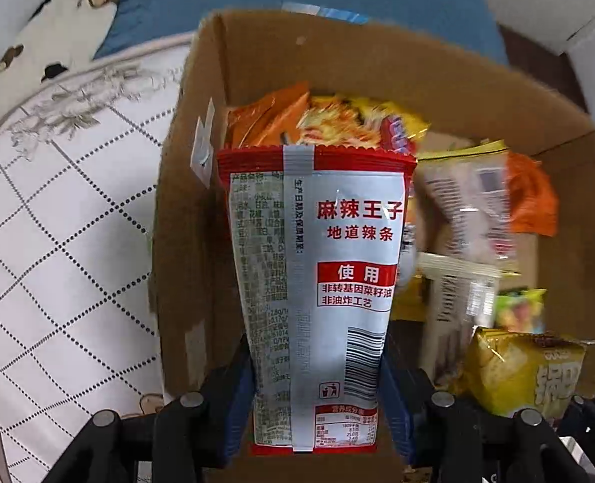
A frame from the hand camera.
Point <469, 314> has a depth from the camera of 21.3cm.
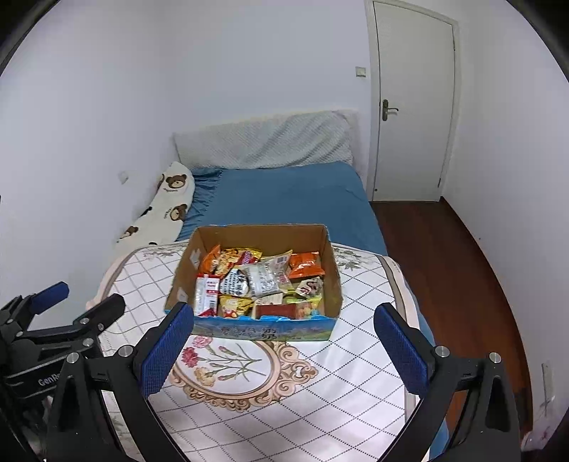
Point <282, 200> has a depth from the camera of 137.8cm.
